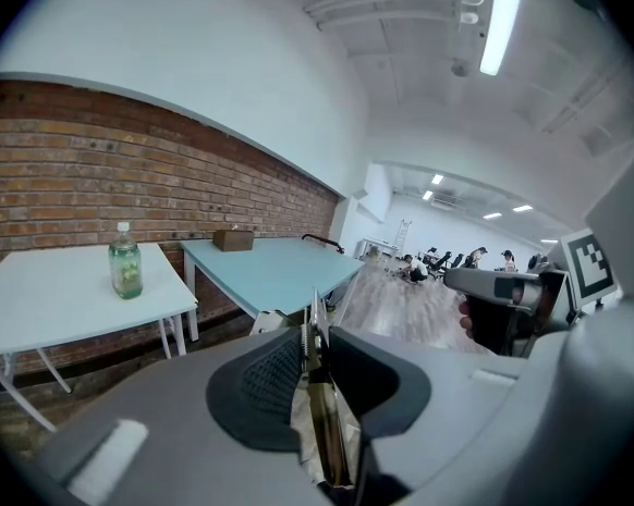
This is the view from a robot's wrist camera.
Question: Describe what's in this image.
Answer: A wide-angle gripper view of a large indoor room, with a bottle on a white table, a brown box on a light blue table, a brick wall behind them, and people in the distance on the right.

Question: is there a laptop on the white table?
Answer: No, just a bottle.

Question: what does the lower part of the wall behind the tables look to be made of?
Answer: It looks like reddish-brown brick.

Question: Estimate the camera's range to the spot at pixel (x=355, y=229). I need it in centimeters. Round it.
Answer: Around 367 cm.

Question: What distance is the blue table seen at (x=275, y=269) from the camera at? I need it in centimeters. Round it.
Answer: Around 78 cm.

